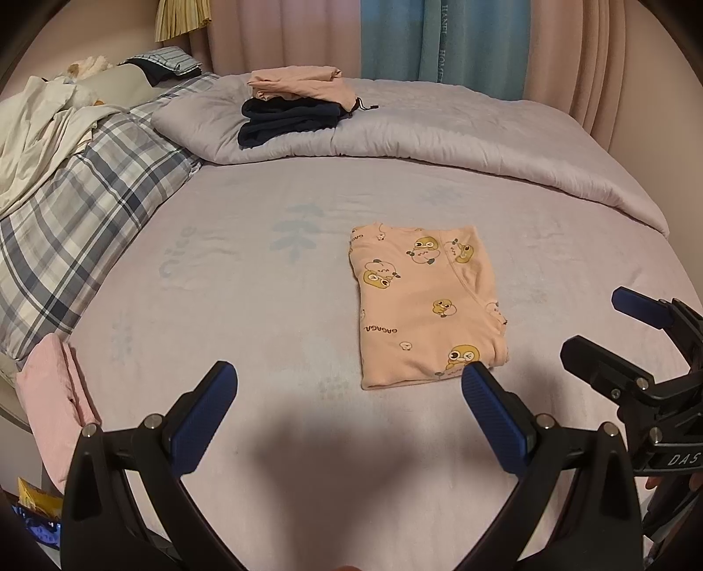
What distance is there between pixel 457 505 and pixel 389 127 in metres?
0.609

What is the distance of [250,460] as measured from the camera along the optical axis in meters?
0.188

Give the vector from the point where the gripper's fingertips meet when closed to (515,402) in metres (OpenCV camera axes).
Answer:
(0.057, 0.006, -0.054)

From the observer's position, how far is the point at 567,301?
0.283m

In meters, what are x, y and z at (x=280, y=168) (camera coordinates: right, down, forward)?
(-0.157, -0.251, 0.521)

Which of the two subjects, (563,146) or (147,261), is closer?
(147,261)

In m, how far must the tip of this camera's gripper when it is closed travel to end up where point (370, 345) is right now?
0.115

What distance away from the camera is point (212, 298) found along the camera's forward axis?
30.6 cm

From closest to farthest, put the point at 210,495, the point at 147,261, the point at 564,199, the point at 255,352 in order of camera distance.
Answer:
1. the point at 210,495
2. the point at 255,352
3. the point at 147,261
4. the point at 564,199

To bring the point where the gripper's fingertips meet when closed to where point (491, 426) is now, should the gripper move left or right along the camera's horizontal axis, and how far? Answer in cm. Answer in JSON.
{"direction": "right", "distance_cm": 5.1}

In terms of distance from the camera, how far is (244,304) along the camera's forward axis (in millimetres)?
298

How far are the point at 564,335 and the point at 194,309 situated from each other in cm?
45.4

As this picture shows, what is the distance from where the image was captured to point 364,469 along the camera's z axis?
18.5cm

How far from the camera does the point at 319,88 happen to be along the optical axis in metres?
0.452

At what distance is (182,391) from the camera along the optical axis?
8.87 inches

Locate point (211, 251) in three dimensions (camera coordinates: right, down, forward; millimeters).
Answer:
(-213, -53, 362)

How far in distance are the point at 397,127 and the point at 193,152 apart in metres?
0.493

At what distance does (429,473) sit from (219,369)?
18.6 centimetres

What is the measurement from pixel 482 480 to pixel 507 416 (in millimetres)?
165

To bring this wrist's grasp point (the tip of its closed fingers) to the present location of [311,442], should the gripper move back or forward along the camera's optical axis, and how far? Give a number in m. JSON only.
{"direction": "forward", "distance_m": 0.071}

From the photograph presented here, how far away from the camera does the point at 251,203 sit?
43.8cm

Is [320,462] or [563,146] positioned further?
[563,146]

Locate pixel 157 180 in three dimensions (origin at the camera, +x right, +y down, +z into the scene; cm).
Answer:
(-43.2, -23.2, 44.1)

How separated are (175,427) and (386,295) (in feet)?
0.776

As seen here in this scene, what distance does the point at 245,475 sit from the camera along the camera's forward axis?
0.583 feet

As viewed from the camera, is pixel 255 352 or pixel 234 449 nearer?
pixel 234 449

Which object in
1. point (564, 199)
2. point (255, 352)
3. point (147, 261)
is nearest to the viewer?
point (255, 352)
